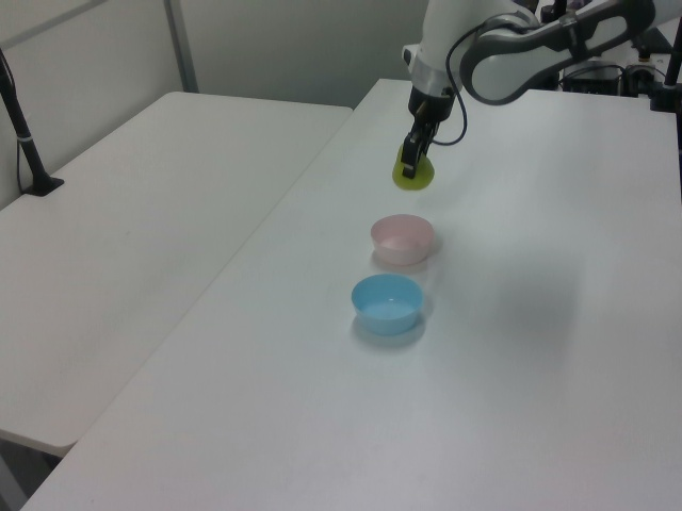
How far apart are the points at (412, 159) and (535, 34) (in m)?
0.313
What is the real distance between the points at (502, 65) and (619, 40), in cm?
15.1
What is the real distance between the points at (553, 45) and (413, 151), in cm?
30.8
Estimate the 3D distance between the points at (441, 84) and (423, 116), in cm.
7.1
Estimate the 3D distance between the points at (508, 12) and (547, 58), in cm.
12.1
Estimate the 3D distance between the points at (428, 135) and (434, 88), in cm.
10.4
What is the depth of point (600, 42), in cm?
85.5
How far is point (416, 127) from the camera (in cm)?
110.8
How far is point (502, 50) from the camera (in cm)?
88.9
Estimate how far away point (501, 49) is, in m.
0.890
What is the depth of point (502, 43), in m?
0.889
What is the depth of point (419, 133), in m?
1.104
